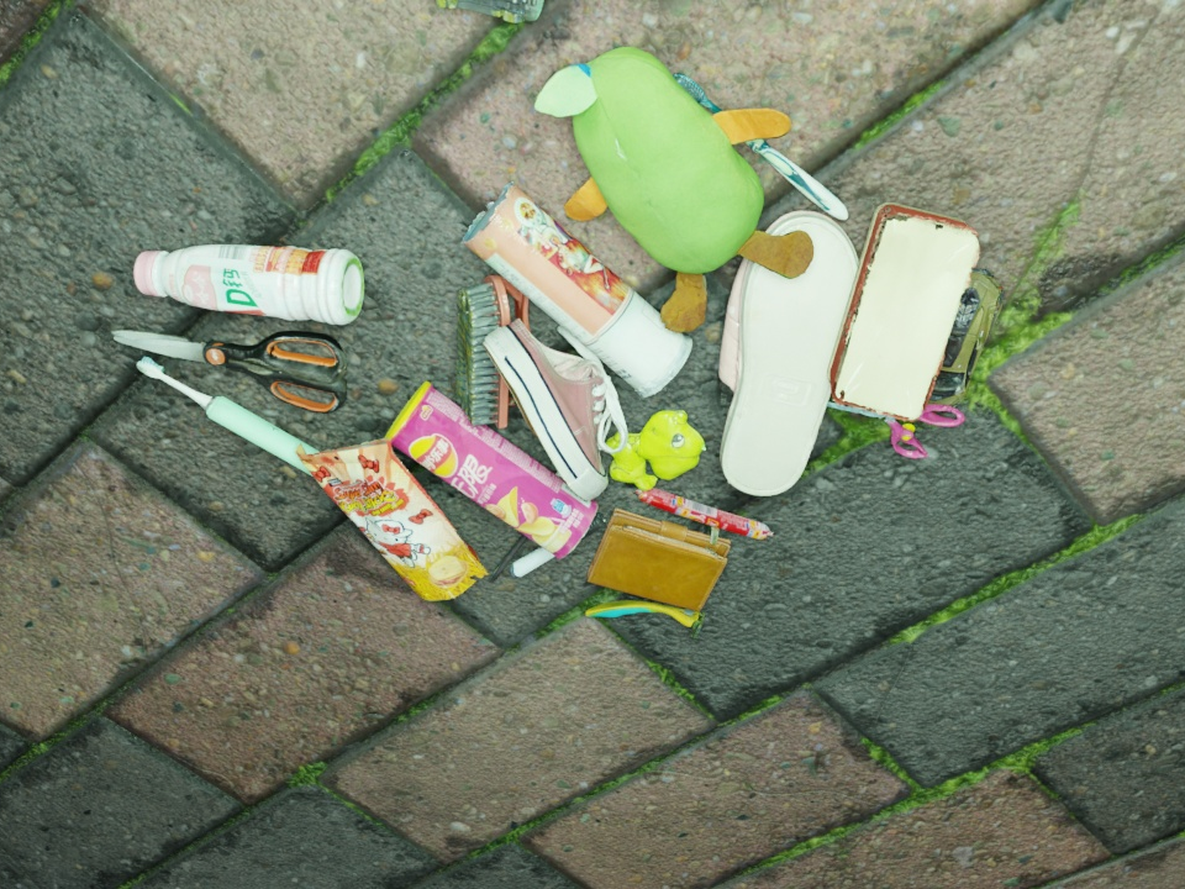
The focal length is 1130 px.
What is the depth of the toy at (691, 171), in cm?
92.5
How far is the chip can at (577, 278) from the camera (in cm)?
100.1
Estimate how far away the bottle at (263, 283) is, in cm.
102.1
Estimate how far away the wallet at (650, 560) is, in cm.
120.1
